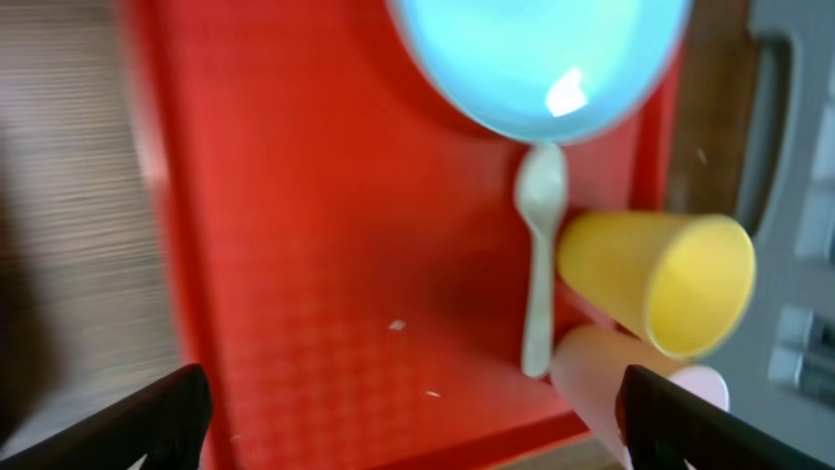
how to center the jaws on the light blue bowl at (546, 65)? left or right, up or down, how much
right 7.6 cm; up 5.3 cm

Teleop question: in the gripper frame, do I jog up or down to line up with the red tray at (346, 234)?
down

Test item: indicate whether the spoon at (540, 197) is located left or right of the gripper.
right

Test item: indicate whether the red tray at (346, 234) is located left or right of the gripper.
left

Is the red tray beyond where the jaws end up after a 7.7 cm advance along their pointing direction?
yes

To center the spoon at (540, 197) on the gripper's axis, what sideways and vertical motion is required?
right 7.6 cm; down 2.1 cm

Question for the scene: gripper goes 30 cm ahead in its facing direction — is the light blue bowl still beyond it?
no

